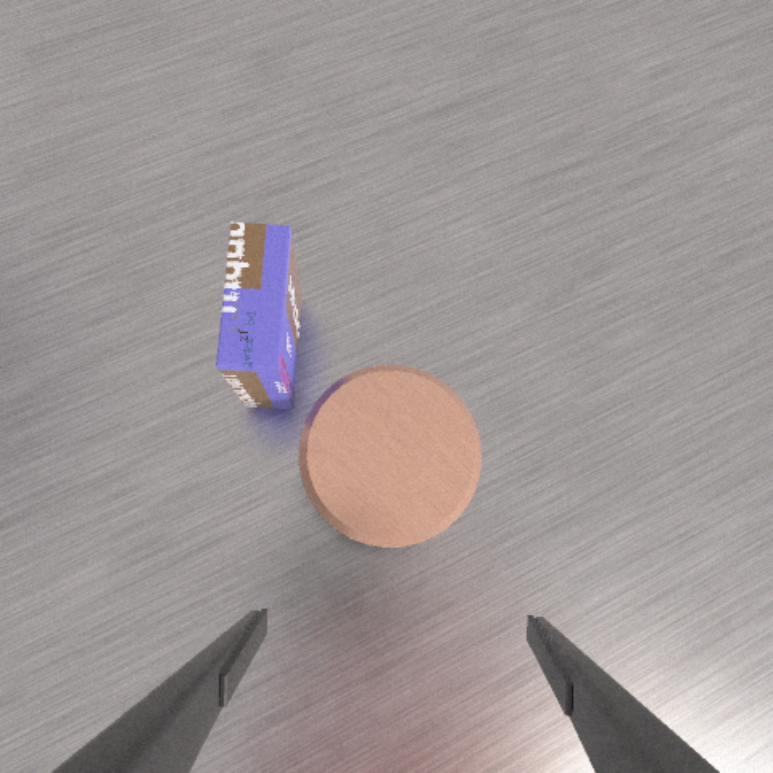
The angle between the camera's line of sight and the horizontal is 76°.
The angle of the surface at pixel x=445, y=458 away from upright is 90°.
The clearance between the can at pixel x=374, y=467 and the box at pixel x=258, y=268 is 1.2 cm.
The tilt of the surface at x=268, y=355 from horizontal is 0°.
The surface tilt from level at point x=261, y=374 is 89°.
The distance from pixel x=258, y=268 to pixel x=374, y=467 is 10.1 cm.
